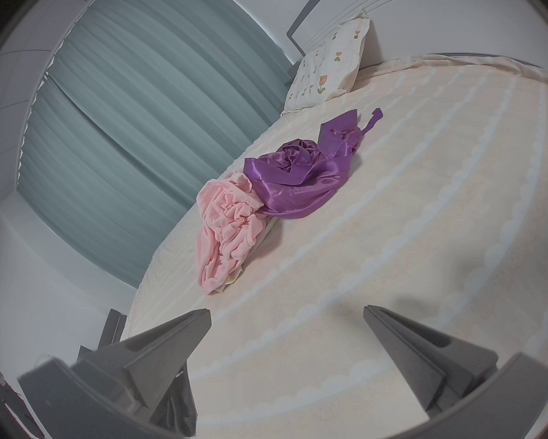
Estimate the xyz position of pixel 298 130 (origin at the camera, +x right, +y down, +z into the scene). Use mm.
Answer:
(85, -322, 567)

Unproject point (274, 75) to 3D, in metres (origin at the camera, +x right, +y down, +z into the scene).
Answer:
(-0.012, -1.218, 1.172)

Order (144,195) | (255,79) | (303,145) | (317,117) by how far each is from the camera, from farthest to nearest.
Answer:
1. (144,195)
2. (255,79)
3. (317,117)
4. (303,145)

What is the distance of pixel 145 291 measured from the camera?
81.0 cm

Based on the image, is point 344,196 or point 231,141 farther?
point 231,141

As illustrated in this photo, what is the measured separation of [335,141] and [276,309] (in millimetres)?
268

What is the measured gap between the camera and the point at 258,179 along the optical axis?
0.903ft

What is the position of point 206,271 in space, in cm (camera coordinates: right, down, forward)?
(-12.3, 9.2, 28.4)

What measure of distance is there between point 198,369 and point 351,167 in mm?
421

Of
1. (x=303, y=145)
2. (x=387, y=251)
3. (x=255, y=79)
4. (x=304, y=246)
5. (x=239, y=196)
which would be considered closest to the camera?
(x=387, y=251)

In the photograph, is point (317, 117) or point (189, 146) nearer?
point (317, 117)

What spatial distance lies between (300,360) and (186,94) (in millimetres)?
1672

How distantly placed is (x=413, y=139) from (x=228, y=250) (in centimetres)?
34.1

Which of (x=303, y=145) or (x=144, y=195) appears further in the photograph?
(x=144, y=195)

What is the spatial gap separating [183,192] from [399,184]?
170.5 cm

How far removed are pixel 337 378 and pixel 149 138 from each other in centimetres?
179.5

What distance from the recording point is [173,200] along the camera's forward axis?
5.014 feet

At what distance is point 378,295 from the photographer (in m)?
0.12

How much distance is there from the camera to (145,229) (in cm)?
162.3

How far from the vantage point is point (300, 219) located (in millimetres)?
266

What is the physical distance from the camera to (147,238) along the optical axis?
5.524ft

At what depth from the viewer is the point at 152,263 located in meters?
1.20

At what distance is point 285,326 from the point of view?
166 mm
